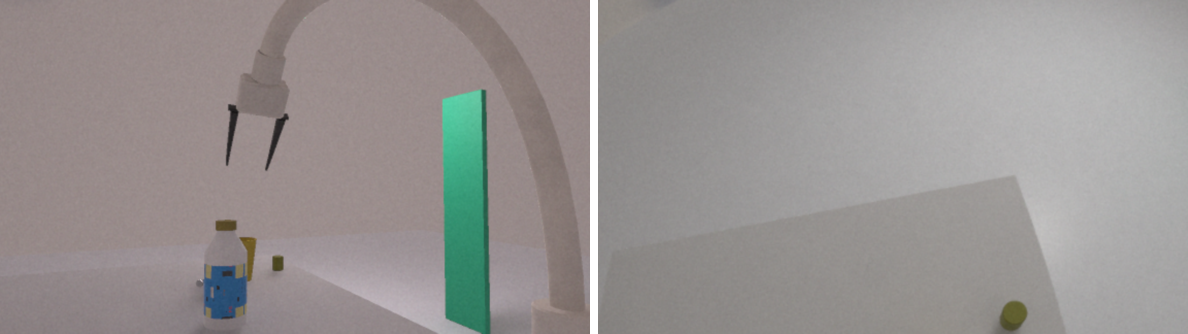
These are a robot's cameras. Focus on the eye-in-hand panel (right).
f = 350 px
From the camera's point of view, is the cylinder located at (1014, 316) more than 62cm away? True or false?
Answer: false
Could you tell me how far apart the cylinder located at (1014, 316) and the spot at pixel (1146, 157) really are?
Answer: 120cm
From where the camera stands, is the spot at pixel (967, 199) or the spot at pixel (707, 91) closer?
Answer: the spot at pixel (967, 199)
